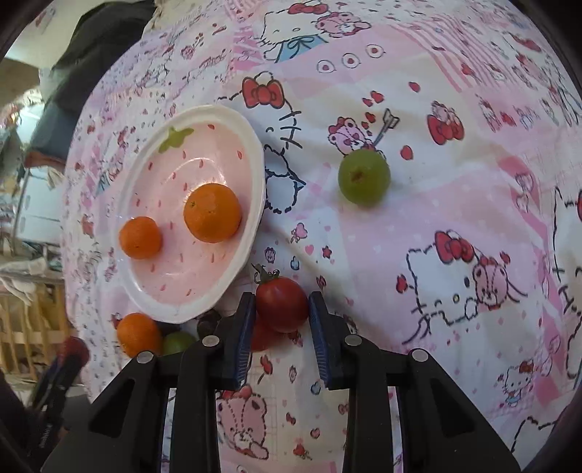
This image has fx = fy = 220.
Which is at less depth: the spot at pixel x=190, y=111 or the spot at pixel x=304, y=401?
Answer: spot at pixel x=304, y=401
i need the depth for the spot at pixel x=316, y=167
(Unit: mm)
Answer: 143
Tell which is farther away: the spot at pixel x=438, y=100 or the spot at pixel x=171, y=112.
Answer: spot at pixel x=171, y=112
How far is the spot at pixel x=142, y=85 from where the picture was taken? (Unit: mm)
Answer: 277
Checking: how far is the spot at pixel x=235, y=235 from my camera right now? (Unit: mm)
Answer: 160
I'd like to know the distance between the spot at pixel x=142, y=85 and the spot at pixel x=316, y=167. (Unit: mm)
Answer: 392
